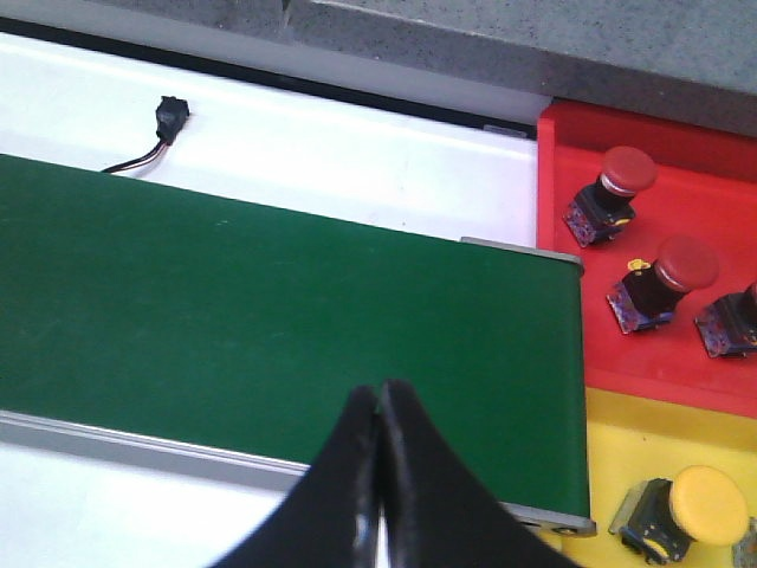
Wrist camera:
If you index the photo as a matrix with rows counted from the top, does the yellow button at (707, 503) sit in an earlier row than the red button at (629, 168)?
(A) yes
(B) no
B
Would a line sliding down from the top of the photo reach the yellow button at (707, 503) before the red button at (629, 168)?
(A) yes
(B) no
B
